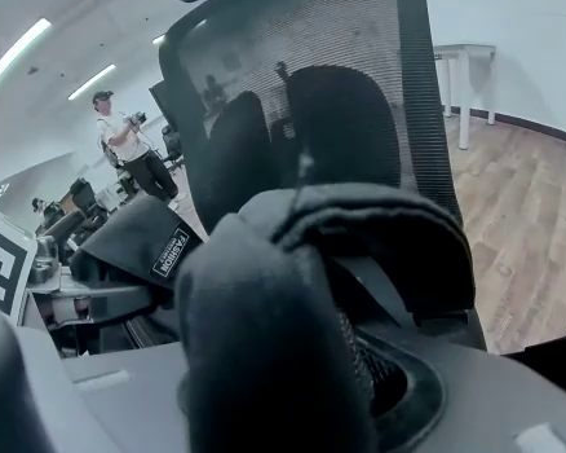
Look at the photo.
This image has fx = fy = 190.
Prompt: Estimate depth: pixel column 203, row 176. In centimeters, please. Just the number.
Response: 35.1

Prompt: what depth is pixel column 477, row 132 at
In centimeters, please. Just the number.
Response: 108.9

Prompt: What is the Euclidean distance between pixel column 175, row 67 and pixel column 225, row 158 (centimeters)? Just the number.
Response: 25.7

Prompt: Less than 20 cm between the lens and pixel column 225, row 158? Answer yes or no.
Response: no

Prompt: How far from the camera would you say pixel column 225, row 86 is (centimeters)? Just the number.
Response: 29.3

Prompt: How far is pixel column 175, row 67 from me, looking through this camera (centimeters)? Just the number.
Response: 32.5

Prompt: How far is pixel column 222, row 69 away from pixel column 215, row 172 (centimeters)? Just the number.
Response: 19.0

